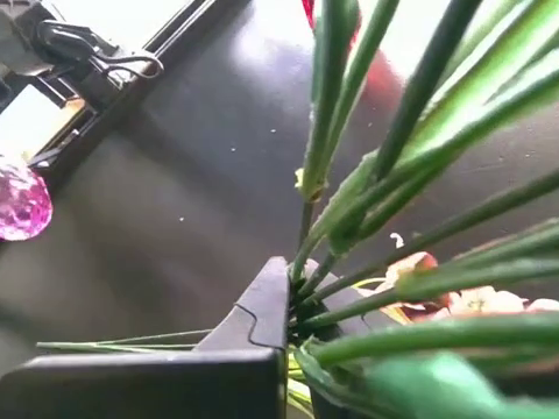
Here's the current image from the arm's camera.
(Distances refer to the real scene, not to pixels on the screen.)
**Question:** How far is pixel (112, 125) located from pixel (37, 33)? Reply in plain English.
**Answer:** Between pixel (112, 125) and pixel (37, 33), the distance is 13.8 cm.

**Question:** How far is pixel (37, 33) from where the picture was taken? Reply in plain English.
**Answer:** Seen from the camera, pixel (37, 33) lies at a depth of 41.1 cm.

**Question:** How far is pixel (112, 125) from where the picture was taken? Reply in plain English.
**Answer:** Seen from the camera, pixel (112, 125) lies at a depth of 51.4 cm.

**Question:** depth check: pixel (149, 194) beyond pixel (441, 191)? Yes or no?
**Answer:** Yes

